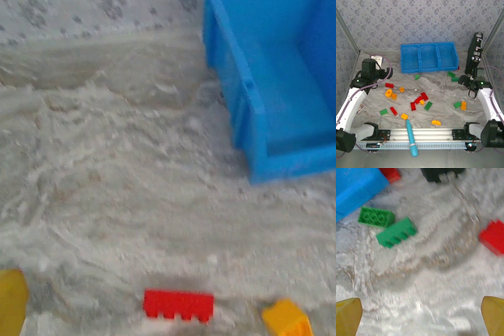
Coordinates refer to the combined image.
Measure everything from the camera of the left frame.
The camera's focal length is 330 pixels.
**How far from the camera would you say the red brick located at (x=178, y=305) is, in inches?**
11.7 in

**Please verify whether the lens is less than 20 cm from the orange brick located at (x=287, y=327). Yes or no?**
No

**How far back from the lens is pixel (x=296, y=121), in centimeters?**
41.3 cm

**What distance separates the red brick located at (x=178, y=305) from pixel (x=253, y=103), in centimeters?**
19.4 cm

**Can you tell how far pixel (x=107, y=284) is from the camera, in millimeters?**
341 mm

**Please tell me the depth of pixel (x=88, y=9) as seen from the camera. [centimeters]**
49.2 cm

